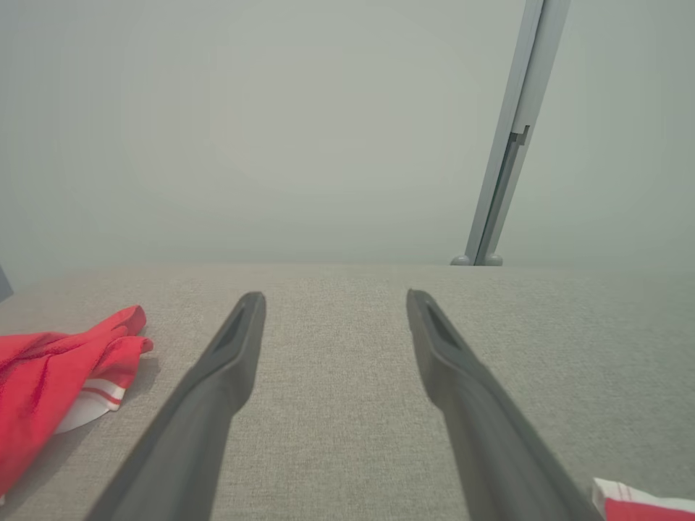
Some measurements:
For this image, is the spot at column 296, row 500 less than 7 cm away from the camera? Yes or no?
No
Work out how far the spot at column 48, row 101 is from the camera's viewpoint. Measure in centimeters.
55.1 cm
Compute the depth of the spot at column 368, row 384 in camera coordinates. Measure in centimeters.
25.8 cm
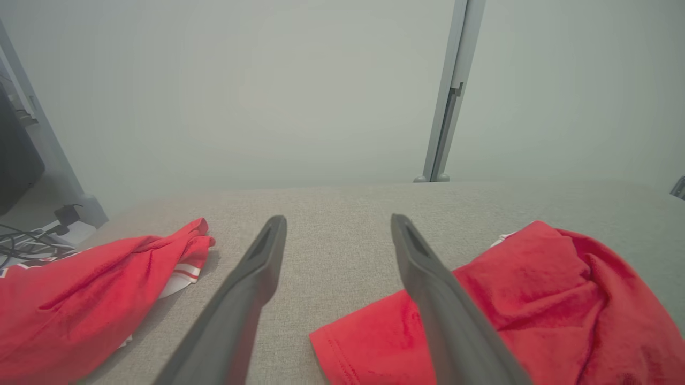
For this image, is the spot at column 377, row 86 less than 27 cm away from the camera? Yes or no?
No
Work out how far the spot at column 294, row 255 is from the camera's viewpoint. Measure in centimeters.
31.3 cm
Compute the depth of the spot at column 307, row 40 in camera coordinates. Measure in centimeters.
58.1 cm
